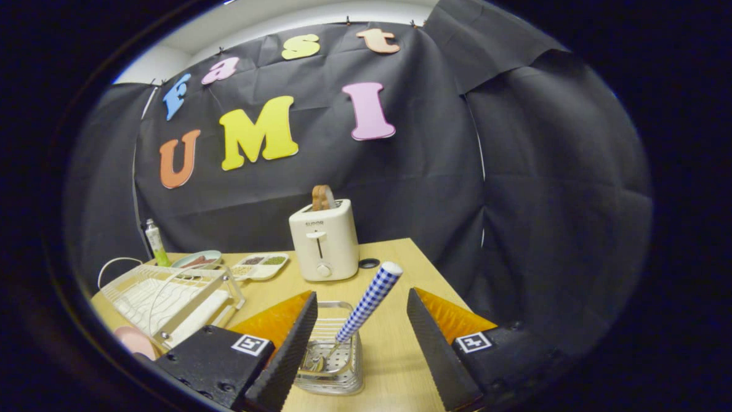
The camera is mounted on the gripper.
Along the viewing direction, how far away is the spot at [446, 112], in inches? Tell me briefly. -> Looks like 27.0 inches.
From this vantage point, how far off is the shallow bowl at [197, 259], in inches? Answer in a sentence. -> I'd say 18.9 inches.
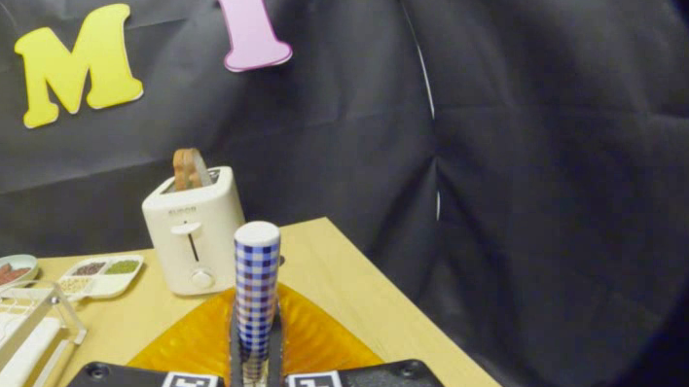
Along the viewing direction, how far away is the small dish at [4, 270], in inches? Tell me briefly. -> Looks like 13.2 inches.
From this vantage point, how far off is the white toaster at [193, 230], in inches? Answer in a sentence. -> I'd say 13.5 inches.
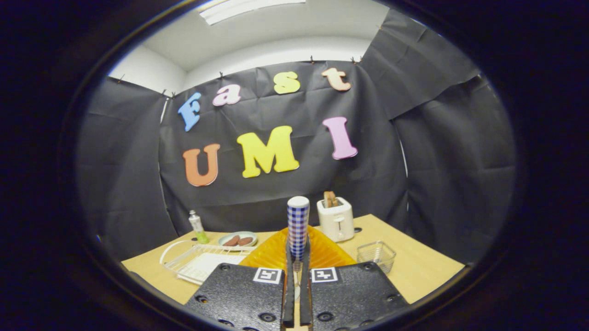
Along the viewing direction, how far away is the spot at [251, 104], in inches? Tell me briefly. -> Looks like 35.0 inches.
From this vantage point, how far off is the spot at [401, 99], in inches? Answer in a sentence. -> I'd say 26.4 inches.
